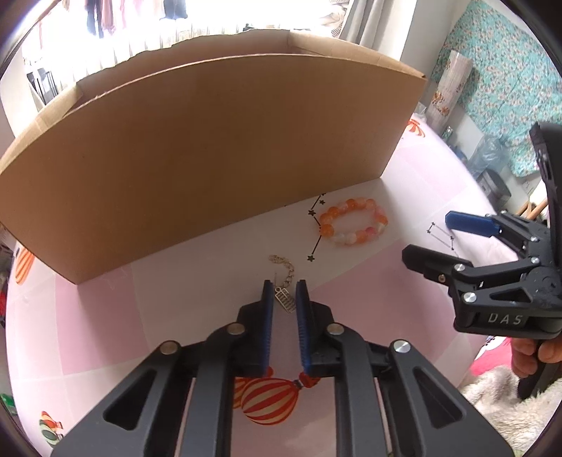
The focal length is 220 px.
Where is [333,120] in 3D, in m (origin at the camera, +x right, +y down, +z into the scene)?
(0.030, -0.066, 0.107)

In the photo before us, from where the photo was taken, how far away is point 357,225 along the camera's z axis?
0.157 meters

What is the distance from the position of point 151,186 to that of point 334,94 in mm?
102

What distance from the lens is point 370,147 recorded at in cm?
14.3

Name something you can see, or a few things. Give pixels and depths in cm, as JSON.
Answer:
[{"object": "cardboard box", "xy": [210, 147], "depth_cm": 8.9}, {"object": "pink counter", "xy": [105, 309], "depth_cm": 10.6}]

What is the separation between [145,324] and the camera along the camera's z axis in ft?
0.349

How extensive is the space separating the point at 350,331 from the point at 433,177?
0.238 metres

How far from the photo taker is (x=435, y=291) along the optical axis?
0.133 meters

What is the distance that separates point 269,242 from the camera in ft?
0.473

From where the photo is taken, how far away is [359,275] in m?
0.136

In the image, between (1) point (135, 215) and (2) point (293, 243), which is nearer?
(1) point (135, 215)

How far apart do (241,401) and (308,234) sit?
0.379 feet

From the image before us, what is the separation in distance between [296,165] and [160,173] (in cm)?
7.9

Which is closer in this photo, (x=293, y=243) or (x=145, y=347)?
(x=145, y=347)

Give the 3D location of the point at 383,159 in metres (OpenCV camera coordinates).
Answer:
(0.091, -0.068, 0.166)

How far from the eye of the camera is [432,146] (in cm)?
25.7

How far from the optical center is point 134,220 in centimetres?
9.9

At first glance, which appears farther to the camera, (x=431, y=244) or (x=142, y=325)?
(x=431, y=244)
